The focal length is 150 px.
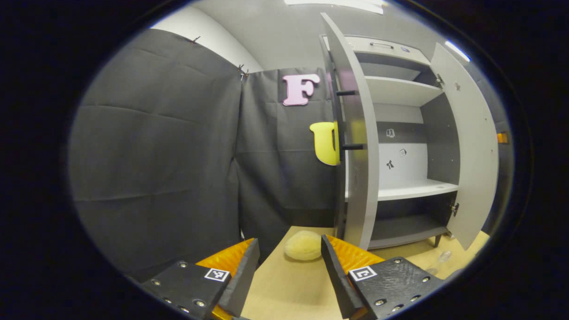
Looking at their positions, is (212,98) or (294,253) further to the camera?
(212,98)

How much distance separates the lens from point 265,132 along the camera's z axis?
3.782 feet

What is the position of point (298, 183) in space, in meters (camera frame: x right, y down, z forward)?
(0.102, 0.190, 1.044)

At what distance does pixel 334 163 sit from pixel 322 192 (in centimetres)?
24.1

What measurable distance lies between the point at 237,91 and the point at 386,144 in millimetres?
1304

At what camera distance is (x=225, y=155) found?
1039 millimetres

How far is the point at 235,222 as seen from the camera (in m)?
1.01

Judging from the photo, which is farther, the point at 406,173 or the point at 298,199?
the point at 298,199

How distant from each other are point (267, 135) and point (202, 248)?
104.3 centimetres

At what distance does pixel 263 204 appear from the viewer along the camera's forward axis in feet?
3.69

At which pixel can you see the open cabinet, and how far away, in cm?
(401, 147), 61.1 cm

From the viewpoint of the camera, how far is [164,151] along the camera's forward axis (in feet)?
1.94

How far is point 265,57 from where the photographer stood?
233.3 cm

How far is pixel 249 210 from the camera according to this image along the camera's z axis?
1.11 meters

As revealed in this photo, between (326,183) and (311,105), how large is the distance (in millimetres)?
699

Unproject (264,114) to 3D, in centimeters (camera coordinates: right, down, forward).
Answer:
(-16.4, -42.5, 118.1)

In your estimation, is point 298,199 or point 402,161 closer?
point 402,161

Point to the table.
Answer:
[289, 292]

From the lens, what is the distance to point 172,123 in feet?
2.10
